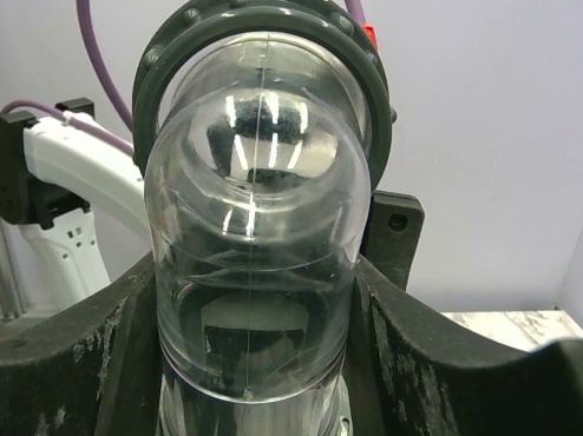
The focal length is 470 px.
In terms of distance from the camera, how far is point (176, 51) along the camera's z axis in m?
0.102

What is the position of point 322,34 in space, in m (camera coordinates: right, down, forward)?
(0.007, -0.040, 0.100)

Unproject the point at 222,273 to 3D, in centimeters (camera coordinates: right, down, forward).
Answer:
(-1.3, 1.1, 8.9)

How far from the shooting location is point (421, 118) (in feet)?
2.441

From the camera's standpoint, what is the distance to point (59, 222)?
46.7 centimetres

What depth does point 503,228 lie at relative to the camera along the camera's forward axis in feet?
2.819

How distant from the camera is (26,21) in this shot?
0.620m

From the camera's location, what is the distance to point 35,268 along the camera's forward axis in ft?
2.662

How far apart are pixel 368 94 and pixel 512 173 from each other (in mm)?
793

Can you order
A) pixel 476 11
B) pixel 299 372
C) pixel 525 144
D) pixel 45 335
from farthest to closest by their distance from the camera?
pixel 525 144 → pixel 476 11 → pixel 299 372 → pixel 45 335

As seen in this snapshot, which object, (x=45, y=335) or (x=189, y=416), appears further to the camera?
(x=189, y=416)

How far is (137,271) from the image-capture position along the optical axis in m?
0.120

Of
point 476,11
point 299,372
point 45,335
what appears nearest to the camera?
point 45,335

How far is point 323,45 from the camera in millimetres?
101

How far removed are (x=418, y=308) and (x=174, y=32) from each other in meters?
0.082

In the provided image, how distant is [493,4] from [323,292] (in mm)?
725

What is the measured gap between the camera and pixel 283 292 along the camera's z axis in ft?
0.299

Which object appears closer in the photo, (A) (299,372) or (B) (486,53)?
(A) (299,372)

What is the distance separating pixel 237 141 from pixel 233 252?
0.021 m

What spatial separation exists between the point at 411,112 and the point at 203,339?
2.299 feet

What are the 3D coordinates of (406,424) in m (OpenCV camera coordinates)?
(0.018, 0.033, 0.076)

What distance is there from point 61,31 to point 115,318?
26.58 inches

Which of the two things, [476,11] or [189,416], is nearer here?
[189,416]
